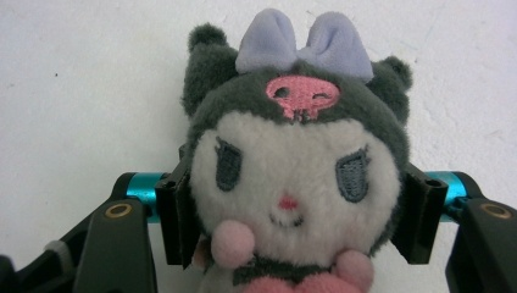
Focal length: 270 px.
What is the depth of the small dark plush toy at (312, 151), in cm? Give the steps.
True size ≈ 5.0 cm
Opposite edges: (187, 151), (407, 151)
Apparent size = 407 − 187 = 220 px
Depth = focal length × true size / apparent size = 270 × 5.0 / 220 = 6.1 cm
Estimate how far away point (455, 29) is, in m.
0.15
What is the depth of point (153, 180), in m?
0.07
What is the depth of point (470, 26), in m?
0.15
